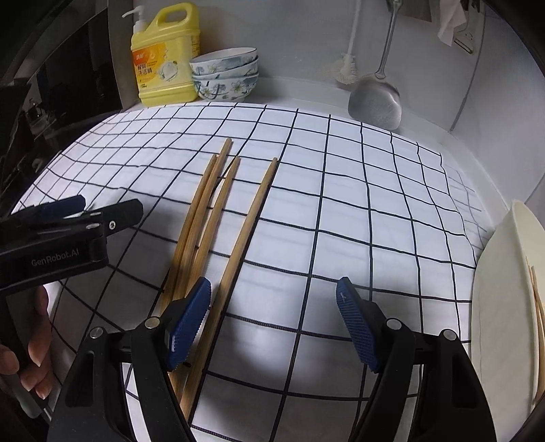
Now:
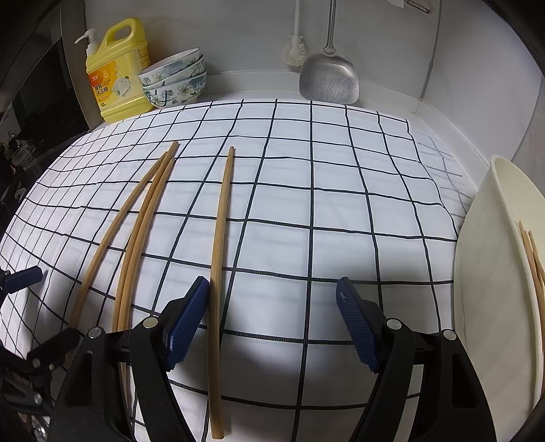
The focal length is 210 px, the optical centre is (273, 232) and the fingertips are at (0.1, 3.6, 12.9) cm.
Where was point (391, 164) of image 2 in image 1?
[428, 194]
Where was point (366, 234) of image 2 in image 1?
[411, 255]
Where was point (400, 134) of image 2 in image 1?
[434, 167]
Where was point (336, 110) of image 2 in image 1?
[383, 136]
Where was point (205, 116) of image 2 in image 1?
[260, 118]
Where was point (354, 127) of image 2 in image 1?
[398, 155]
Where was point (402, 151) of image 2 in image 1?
[436, 183]
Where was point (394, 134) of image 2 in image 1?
[430, 166]
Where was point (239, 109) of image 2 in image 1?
[294, 118]
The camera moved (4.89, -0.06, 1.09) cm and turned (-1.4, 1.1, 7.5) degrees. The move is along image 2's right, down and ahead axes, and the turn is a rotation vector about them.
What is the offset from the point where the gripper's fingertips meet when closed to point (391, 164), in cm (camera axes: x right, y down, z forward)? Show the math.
Match in image 1: (428, 194)
Lens distortion: too large to triangulate
Depth: about 19.4 cm
Right of the camera: about 12.9 cm
Down from the camera: about -7.4 cm
From the fingertips = (right, down, depth) - fingertips = (12.9, -7.4, 19.4) - (0.1, 3.6, 12.9) = (12.8, -11.0, 6.5) cm
Is that point where the fingertips would close? no
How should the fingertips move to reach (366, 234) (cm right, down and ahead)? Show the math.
Match in image 1: (411, 255)
Lens distortion: too large to triangulate
Depth: about 14.3 cm
Right of the camera: about 6.8 cm
Down from the camera: about 0.2 cm
From the fingertips = (right, down, depth) - fingertips = (6.8, 0.2, 14.3) - (0.1, 3.6, 12.9) = (6.7, -3.4, 1.4) cm
Is that point where the fingertips would close? no
